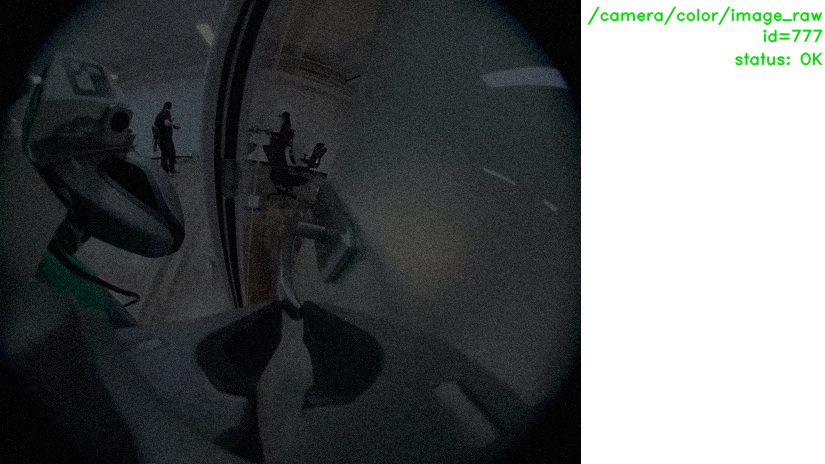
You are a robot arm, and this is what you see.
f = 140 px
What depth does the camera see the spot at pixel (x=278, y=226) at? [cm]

Roughly 178 cm from the viewpoint.

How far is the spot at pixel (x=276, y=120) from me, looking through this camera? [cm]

The spot at pixel (x=276, y=120) sits about 314 cm away.

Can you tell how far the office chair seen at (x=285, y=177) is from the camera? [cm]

Roughly 203 cm.

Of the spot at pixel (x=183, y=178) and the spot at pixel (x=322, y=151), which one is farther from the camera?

Probably the spot at pixel (x=322, y=151).

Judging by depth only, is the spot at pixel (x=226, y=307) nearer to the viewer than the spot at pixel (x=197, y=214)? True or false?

True.

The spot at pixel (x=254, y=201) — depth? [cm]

About 192 cm.

